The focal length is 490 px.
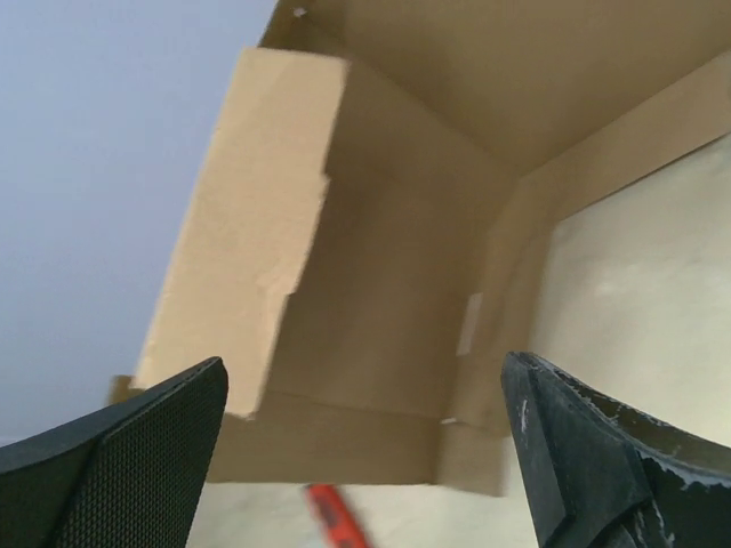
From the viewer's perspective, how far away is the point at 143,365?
240mm

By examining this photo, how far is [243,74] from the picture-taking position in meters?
0.253

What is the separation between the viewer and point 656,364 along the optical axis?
0.347 meters

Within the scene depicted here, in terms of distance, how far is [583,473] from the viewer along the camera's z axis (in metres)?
0.090

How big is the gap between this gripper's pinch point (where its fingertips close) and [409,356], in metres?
0.277

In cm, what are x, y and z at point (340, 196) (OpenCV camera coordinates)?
(-1.8, -5.8, 37.3)

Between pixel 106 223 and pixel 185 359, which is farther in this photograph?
pixel 106 223

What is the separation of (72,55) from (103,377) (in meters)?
0.448

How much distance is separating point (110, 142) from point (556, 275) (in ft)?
1.648

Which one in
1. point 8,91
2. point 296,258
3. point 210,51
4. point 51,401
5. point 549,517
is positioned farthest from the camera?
point 51,401

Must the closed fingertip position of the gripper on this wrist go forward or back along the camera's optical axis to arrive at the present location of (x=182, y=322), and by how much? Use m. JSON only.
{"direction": "forward", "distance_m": 0.092}

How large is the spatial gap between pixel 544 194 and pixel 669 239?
0.385 feet

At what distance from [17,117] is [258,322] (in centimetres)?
45.3

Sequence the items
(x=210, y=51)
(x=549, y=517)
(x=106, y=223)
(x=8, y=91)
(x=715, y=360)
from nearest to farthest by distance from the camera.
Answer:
(x=549, y=517)
(x=715, y=360)
(x=8, y=91)
(x=210, y=51)
(x=106, y=223)

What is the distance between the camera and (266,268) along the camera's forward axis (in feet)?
0.782

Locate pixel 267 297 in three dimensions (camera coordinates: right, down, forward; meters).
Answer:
(-0.046, 0.011, 0.236)

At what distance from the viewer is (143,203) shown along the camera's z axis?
0.627 m

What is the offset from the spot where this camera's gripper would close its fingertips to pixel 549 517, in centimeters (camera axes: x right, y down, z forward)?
(4.0, 3.1, -3.9)

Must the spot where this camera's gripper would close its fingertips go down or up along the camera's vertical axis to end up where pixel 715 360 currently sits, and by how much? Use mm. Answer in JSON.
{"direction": "down", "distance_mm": 35}

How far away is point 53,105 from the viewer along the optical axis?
20.77 inches

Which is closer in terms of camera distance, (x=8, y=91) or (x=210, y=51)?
(x=8, y=91)

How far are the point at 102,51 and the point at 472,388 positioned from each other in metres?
0.501

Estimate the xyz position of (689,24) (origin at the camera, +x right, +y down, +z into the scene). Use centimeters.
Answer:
(24.1, -18.5, 34.6)

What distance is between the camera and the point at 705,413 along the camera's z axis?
31.9cm

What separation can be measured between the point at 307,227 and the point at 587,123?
30.3 cm

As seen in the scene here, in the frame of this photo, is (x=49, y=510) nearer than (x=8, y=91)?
Yes

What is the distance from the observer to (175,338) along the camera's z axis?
0.785 feet
